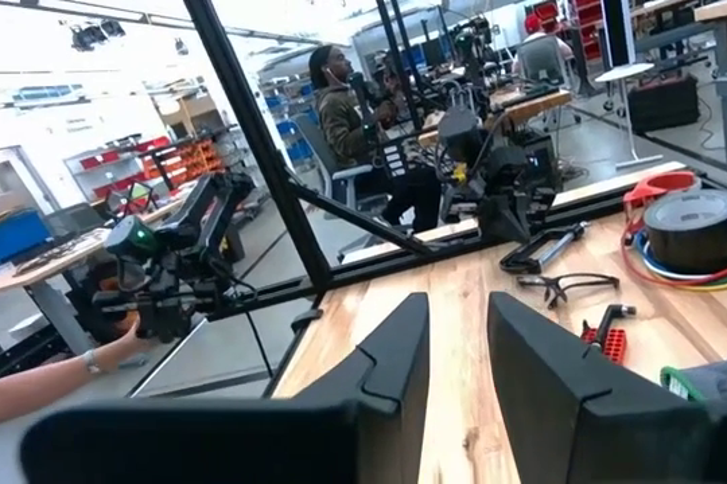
Operator: Measure the sideways offset of the small red bit holder at (617, 342) from the jaws. Round it.
Robot: Right 20 centimeters
Operator: Could you estimate how far the small red bit holder at (617, 342) is from the camera? Round it.
Robot: About 47 centimeters
Operator: Camera frame question: should the TCP go up or down to point at the small red bit holder at (617, 342)?
Robot: Down
